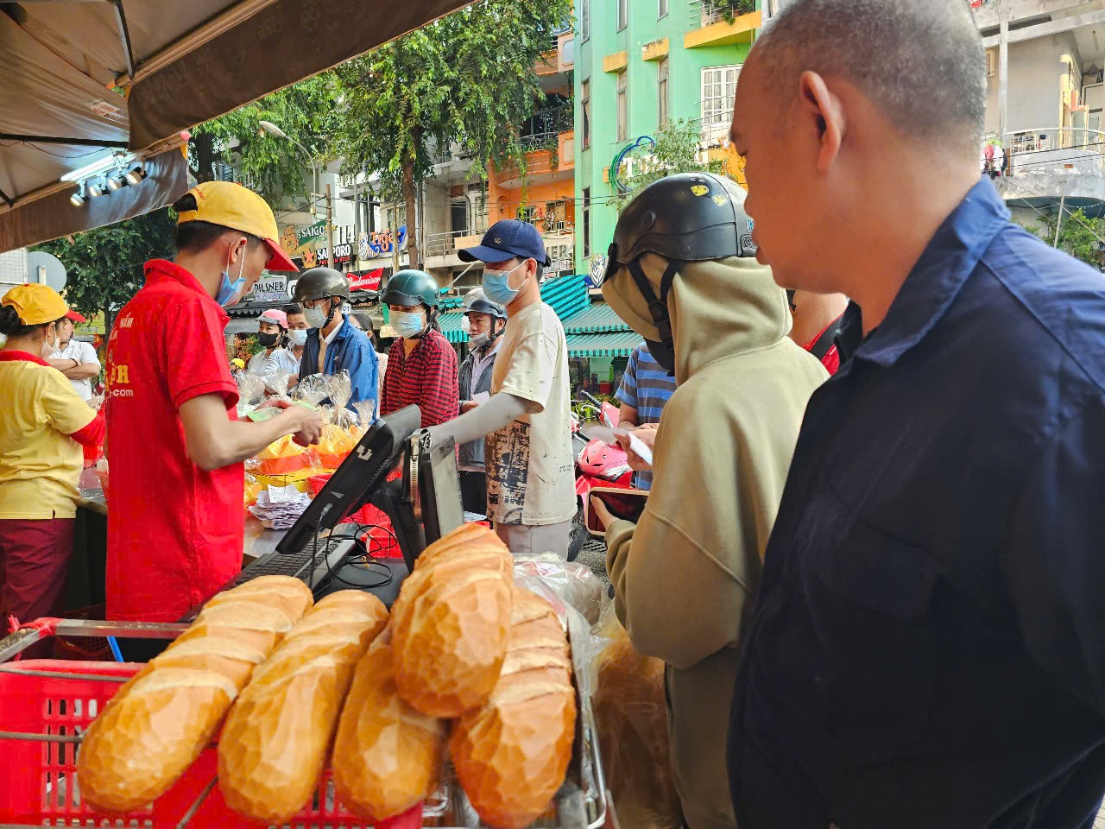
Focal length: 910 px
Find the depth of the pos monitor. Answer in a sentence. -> It's roughly 128.6 centimeters from the lens.
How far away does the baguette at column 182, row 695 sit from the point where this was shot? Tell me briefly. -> Around 84.9 centimeters.
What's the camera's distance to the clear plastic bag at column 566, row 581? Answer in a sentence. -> The depth is 129.8 centimeters.
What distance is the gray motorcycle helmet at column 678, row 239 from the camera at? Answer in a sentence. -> I'd estimate 115.7 centimeters.
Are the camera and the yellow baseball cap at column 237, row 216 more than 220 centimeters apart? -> No.
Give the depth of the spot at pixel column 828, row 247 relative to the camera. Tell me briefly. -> About 87.0 centimeters.
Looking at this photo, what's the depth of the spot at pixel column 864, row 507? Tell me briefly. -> Depth: 78.3 centimeters.
